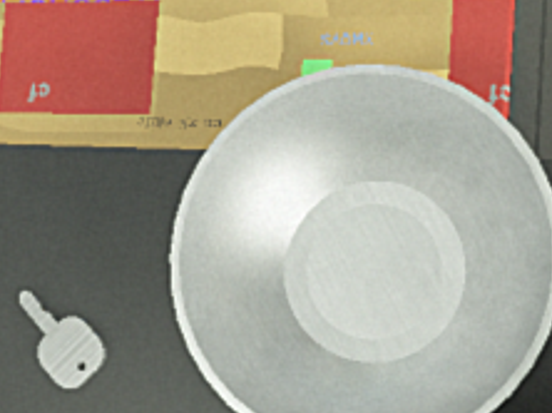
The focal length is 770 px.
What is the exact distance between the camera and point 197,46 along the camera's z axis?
32.9 centimetres

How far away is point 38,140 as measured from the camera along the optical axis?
0.34 meters

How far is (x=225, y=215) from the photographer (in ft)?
0.93

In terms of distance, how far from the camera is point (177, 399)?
30.1cm

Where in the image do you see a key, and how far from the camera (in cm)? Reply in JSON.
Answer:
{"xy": [65, 344], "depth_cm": 31.4}

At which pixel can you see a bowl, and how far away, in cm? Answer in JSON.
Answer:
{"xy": [366, 262], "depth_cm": 28.9}
